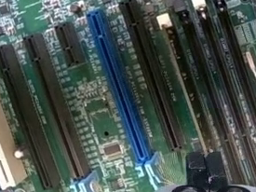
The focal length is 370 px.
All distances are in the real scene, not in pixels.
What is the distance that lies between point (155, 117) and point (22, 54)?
3.52 inches

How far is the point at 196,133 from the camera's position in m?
0.214

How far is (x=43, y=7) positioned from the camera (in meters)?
0.224

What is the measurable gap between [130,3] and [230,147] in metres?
0.100

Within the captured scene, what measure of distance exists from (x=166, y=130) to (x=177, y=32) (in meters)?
0.056

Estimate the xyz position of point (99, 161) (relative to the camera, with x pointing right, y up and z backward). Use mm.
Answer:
(-16, -39, -232)

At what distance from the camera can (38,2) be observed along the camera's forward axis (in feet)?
0.736

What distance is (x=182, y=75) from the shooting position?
0.206m

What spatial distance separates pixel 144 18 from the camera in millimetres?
210

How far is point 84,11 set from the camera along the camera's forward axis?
21.9 cm

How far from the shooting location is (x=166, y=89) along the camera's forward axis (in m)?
0.213

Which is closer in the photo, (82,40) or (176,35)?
(176,35)

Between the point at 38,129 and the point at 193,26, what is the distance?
113mm

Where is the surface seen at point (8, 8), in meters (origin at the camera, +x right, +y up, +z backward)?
(-0.072, 0.053, -0.229)

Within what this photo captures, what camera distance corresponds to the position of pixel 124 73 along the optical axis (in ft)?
0.704

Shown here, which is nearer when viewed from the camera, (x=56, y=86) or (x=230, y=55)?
(x=230, y=55)

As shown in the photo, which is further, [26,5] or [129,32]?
[26,5]

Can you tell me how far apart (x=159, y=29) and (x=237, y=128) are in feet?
0.235

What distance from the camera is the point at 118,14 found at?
214 mm

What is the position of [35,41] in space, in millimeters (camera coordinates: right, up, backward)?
(-53, 32, -218)
